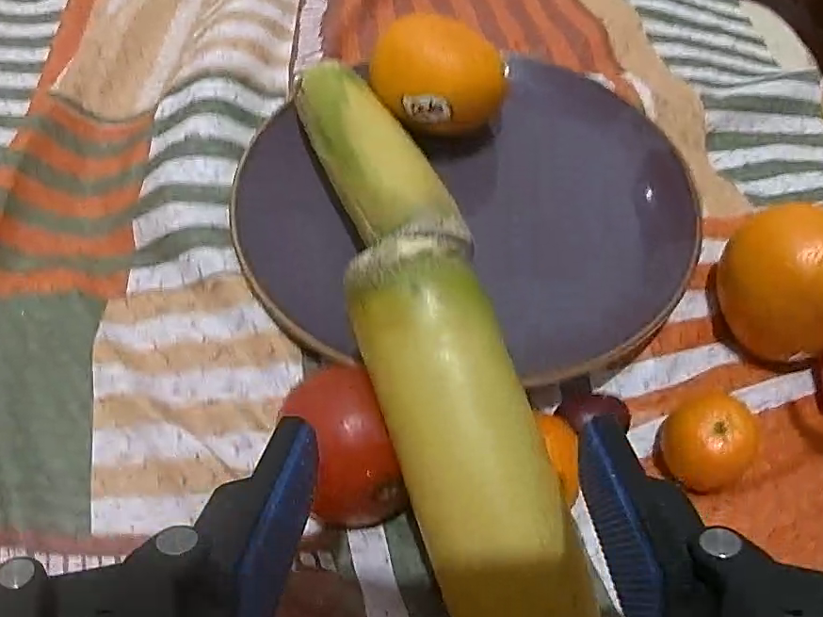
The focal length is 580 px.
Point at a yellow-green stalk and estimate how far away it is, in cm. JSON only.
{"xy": [478, 475], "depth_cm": 12.6}
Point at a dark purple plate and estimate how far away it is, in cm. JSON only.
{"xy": [578, 202], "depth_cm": 24.6}
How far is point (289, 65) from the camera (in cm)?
28.4
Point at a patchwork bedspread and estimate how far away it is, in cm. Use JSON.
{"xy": [13, 339], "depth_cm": 17.7}
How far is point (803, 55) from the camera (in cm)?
39.7
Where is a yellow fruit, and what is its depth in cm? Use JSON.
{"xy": [437, 72], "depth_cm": 22.7}
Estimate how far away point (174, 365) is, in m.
0.188
